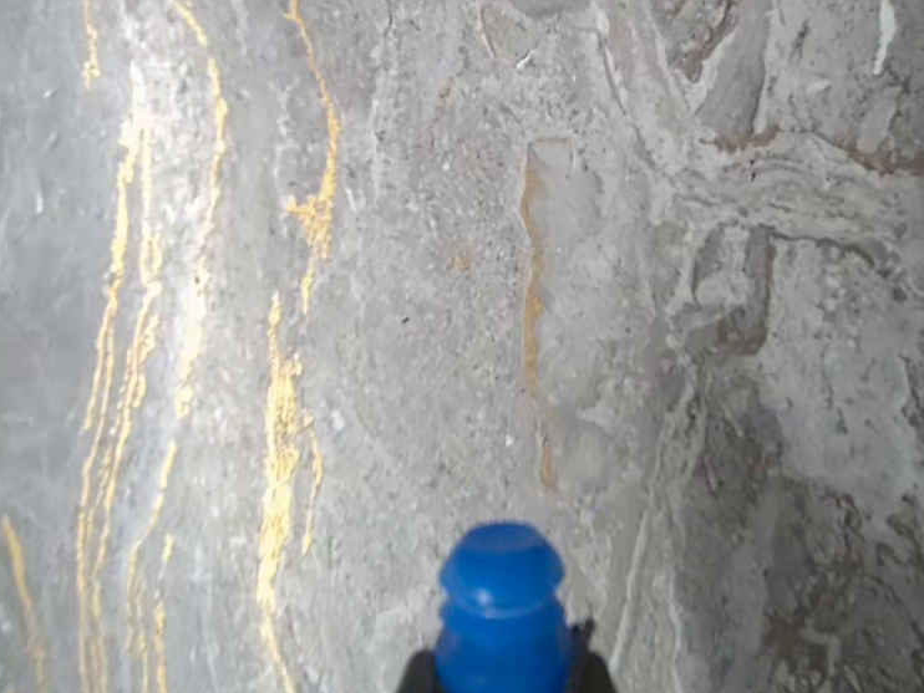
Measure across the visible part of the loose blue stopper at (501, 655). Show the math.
Physical size ≈ 1.4 cm
Endpoints: (435, 655), (572, 655)
Apparent size = 572 - 435 = 137 px
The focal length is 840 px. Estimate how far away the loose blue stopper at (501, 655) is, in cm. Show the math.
Distance = focal length * physical size / apparent size = 840 * 1.4 / 137 = 8.6 cm
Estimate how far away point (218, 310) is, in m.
0.174
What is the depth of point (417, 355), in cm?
17.4
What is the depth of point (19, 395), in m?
0.174
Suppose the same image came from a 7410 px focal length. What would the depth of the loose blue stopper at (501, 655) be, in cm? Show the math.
Distance = focal length * physical size / apparent size = 7410 * 1.4 / 137 = 75.7 cm
